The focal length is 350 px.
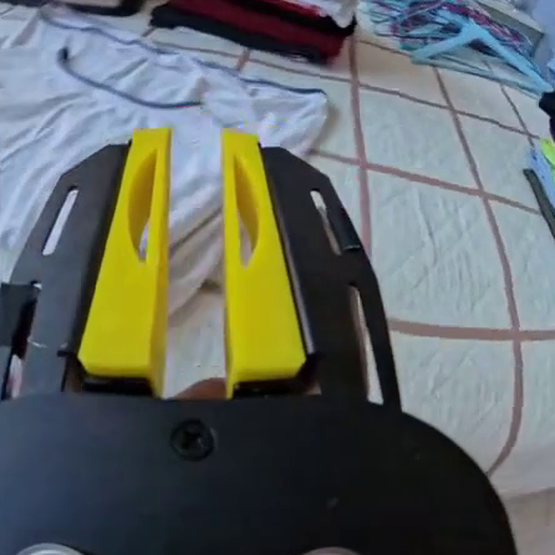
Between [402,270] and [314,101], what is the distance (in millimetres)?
262

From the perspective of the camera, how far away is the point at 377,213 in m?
0.390

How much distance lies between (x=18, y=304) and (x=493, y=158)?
62.9 centimetres

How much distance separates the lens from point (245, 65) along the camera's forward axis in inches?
18.93

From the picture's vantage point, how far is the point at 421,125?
498mm

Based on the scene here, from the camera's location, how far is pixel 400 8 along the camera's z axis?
27.28 inches

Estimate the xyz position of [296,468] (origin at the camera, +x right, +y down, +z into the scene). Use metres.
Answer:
(0.004, 0.030, 0.053)

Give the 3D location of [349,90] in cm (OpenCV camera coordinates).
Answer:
(12.6, -28.8, 50.3)

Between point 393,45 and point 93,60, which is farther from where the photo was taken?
point 393,45

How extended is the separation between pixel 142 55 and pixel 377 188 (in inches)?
16.25

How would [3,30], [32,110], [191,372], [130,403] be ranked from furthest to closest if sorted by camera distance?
[3,30] > [32,110] > [191,372] > [130,403]

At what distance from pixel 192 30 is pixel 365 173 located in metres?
0.410

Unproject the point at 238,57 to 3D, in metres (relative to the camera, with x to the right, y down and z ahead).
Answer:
(-0.053, -0.353, 0.489)

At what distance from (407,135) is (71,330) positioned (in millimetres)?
522

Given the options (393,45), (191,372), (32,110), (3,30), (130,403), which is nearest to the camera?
(130,403)

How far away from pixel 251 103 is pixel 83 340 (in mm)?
442

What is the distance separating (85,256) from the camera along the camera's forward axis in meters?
0.071

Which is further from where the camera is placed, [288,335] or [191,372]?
[191,372]

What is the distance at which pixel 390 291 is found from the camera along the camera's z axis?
347mm

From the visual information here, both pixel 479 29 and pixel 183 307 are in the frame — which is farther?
pixel 479 29

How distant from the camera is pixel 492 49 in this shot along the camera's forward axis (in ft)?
2.291

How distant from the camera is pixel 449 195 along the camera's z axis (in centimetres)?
43.4

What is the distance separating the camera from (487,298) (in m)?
0.371
